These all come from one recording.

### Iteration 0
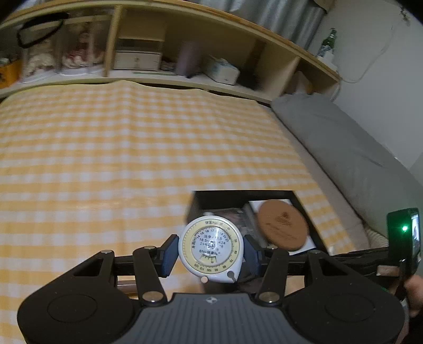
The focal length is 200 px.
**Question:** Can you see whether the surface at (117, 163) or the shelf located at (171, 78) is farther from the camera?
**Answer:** The shelf located at (171, 78)

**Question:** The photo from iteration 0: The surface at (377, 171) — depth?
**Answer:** 47.4 cm

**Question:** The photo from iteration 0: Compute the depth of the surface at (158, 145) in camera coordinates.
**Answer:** 40.4 cm


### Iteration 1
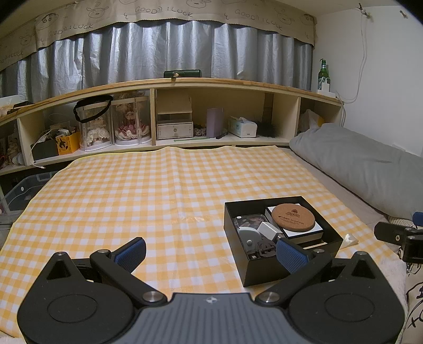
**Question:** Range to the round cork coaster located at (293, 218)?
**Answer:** 38.4 cm

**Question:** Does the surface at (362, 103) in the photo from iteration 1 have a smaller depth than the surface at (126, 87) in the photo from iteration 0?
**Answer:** No

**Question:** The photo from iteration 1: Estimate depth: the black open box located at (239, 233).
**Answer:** 35.8 cm

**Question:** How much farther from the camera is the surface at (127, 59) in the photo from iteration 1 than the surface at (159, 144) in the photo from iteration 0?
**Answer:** 39.8 cm

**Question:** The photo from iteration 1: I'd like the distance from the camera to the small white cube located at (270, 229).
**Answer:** 34.9 cm

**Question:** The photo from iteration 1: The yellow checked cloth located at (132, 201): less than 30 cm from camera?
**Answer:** No

